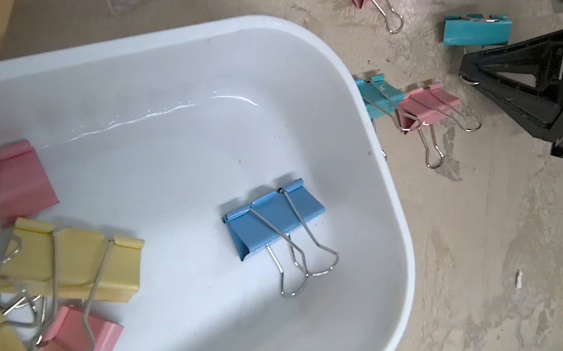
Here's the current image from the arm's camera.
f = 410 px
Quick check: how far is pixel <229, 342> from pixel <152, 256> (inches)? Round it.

About 2 in apart.

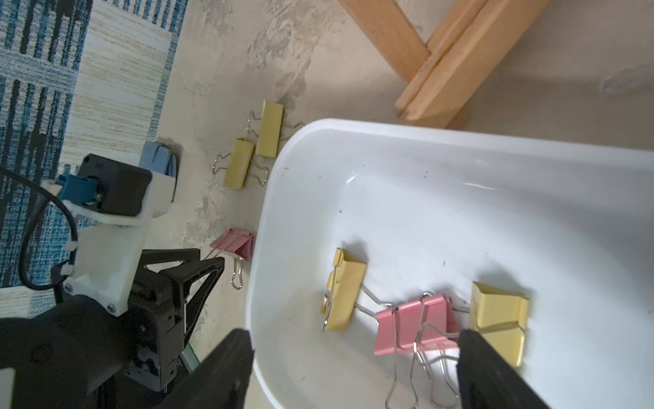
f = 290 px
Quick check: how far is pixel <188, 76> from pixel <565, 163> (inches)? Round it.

About 20 in apart.

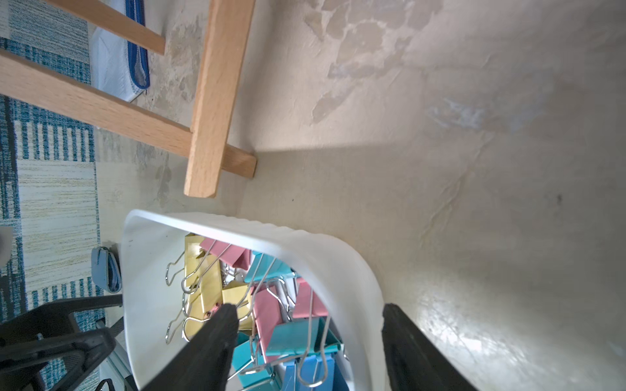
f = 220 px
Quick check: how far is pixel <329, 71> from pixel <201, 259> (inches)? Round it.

About 8 in apart.

